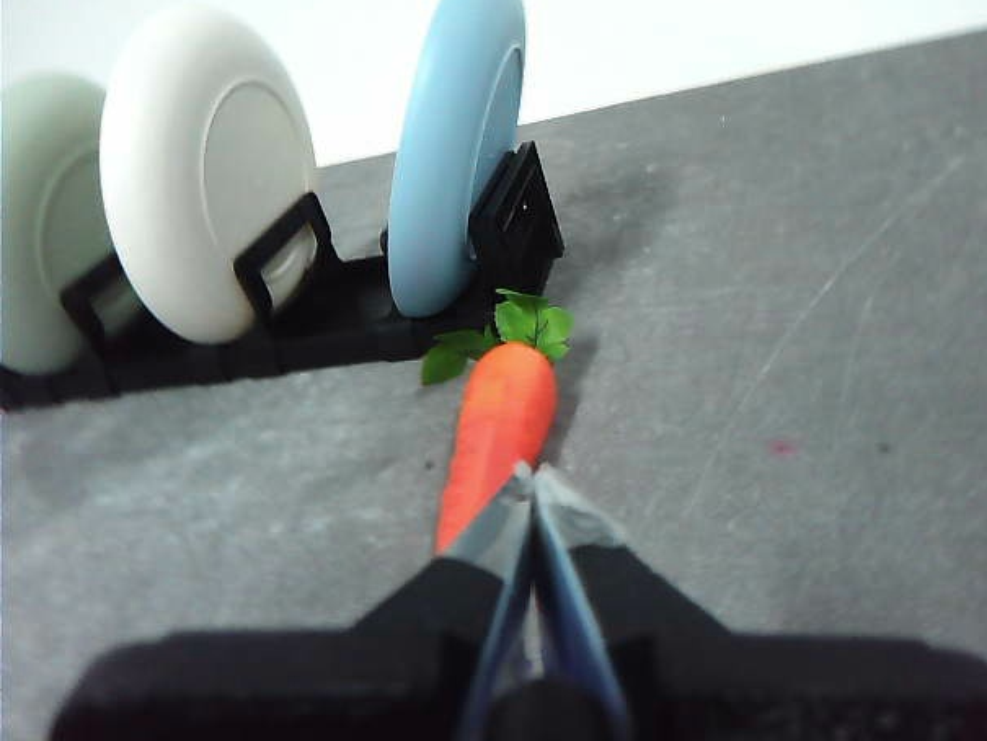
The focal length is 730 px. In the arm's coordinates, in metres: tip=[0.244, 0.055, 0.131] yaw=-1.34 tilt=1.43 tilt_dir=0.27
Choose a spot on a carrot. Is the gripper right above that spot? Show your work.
Carrot: at (498, 423)
Spot straight below the gripper: below the picture
Gap right in the picture ≈ -0.036 m
Gap up in the picture ≈ 0.149 m
Picture right, in the arm's axes = (cos(yaw), sin(yaw)) = (cos(-1.34), sin(-1.34)) = (0.229, -0.973)
Picture up, in the arm's axes = (-sin(yaw), cos(yaw)) = (0.973, 0.229)
Move = gap right × picture right + gap up × picture up = -0.036 × (0.229, -0.973) + 0.149 × (0.973, 0.229) = (0.137, 0.069) m
New position = tip + move = (0.244, 0.055) + (0.137, 0.069) = (0.381, 0.124) m
Length of the move = √(0.137² + 0.069²) = 0.153 m
Lined up (within 0.02 m)? 0.153 ≥ 0.02, so no
